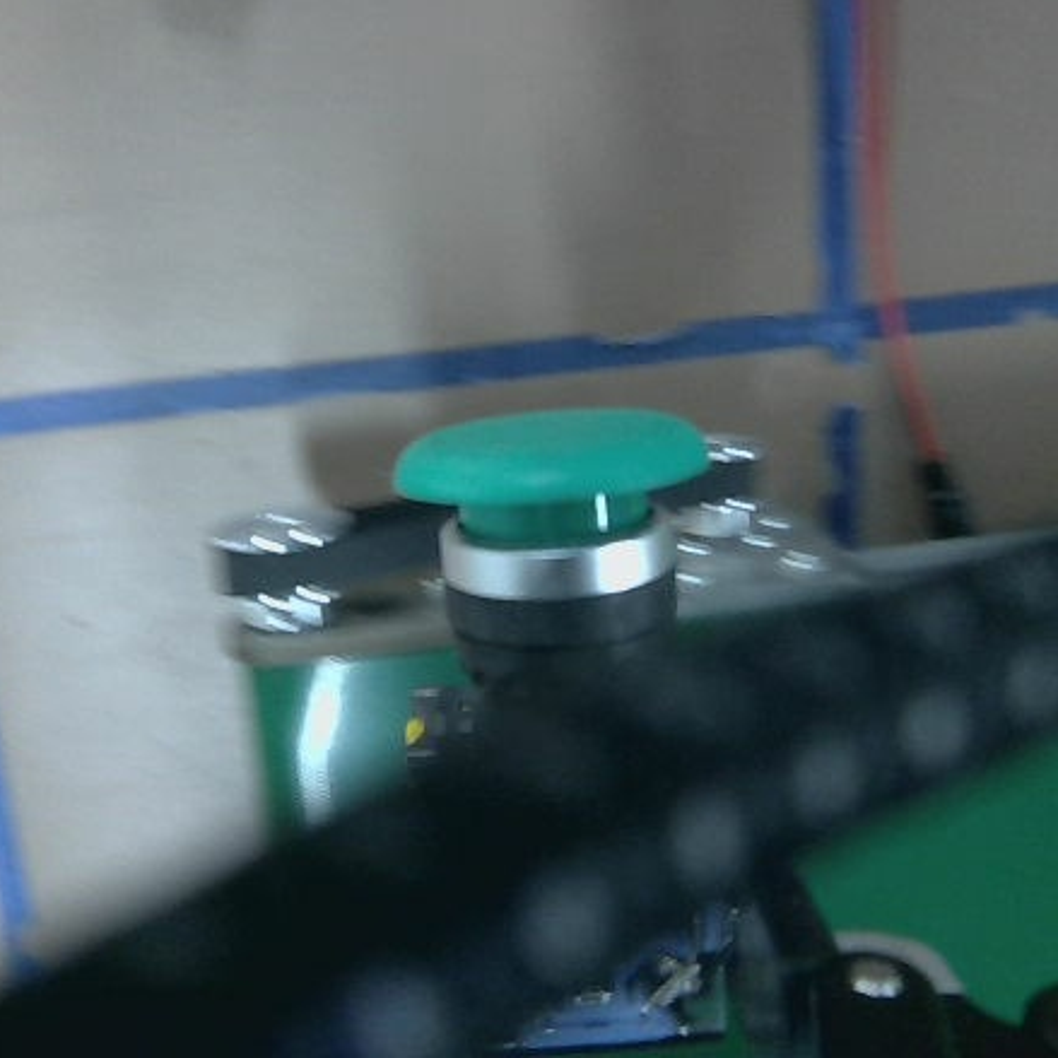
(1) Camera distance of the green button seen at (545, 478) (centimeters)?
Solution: I'd say 18.5 centimeters.
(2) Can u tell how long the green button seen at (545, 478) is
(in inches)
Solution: Maybe 2.1 inches.
